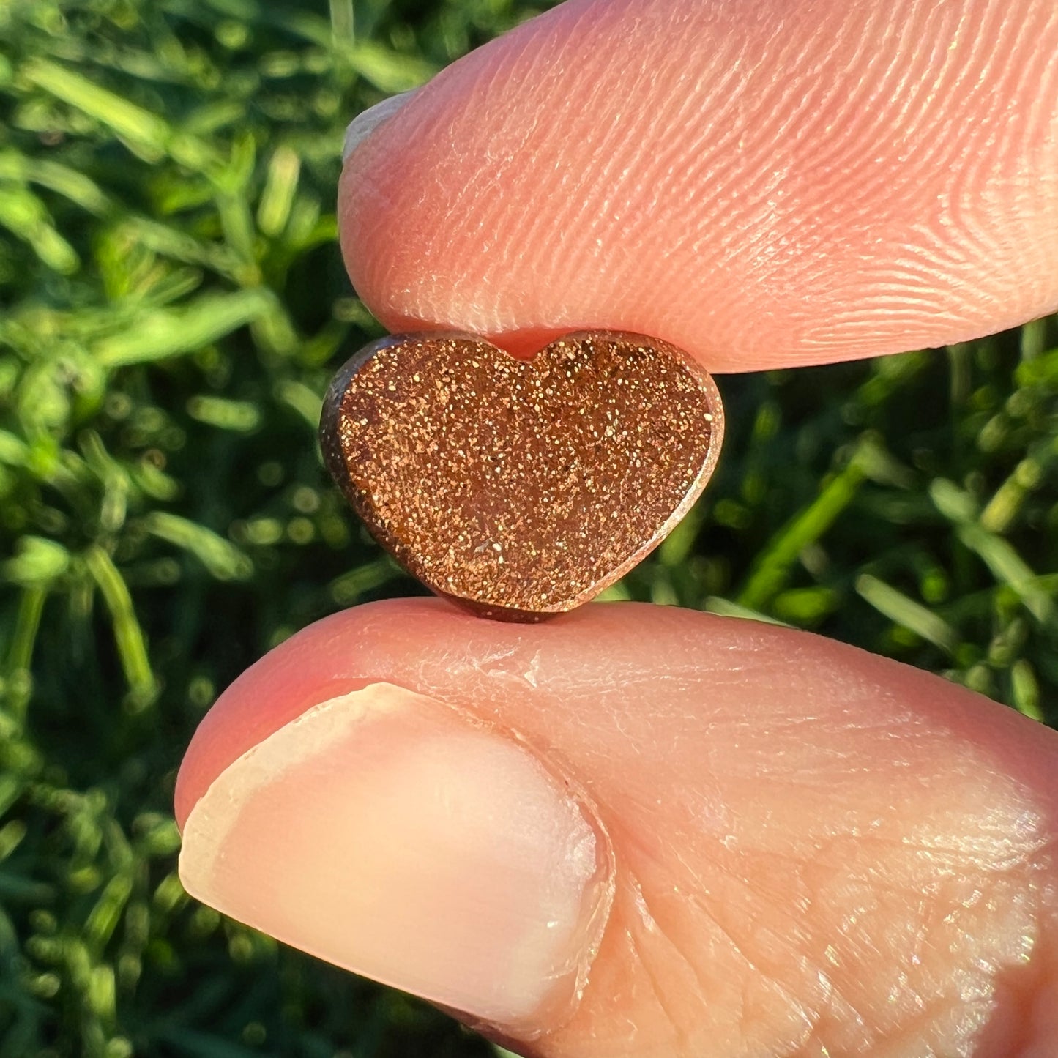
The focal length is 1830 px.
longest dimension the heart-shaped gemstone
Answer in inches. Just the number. 0.5
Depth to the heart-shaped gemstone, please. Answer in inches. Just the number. 2.5
